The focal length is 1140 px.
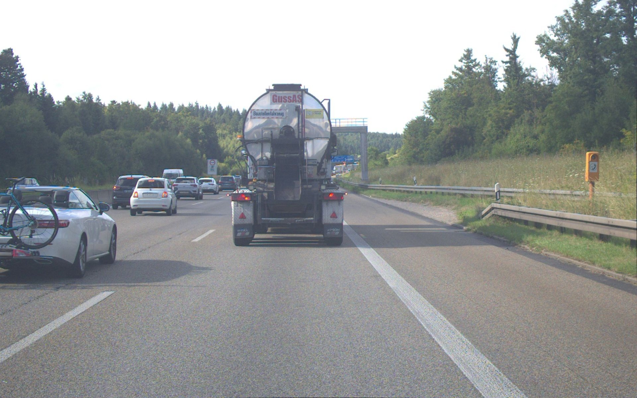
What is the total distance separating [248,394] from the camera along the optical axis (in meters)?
7.97

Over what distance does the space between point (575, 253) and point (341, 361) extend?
12435 millimetres

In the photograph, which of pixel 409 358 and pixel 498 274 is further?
pixel 498 274

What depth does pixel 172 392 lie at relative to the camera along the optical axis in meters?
8.00

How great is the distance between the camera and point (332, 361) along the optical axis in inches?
363

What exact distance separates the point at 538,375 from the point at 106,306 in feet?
20.5

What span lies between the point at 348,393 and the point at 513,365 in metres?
1.85

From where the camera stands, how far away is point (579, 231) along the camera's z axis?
2449 cm

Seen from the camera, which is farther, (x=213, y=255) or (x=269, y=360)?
(x=213, y=255)

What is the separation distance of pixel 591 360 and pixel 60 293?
25.4 feet

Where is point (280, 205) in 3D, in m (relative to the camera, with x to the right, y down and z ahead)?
(-0.77, 0.22, 24.42)

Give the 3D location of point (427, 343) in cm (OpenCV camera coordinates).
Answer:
(102, 135, 1045)

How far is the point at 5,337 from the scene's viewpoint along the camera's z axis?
1078cm

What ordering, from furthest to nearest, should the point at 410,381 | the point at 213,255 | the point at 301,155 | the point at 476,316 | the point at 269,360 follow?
the point at 301,155
the point at 213,255
the point at 476,316
the point at 269,360
the point at 410,381

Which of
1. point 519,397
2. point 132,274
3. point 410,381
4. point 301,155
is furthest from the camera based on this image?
point 301,155

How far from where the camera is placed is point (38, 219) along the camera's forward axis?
51.0ft

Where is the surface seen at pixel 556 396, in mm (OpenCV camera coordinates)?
(1673, 1394, 7930)

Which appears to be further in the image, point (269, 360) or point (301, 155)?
point (301, 155)

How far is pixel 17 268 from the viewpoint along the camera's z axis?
15350 millimetres

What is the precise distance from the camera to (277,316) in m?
12.5

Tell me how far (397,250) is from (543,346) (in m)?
13.0

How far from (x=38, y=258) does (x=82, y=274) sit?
1.30m

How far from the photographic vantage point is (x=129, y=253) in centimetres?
2261
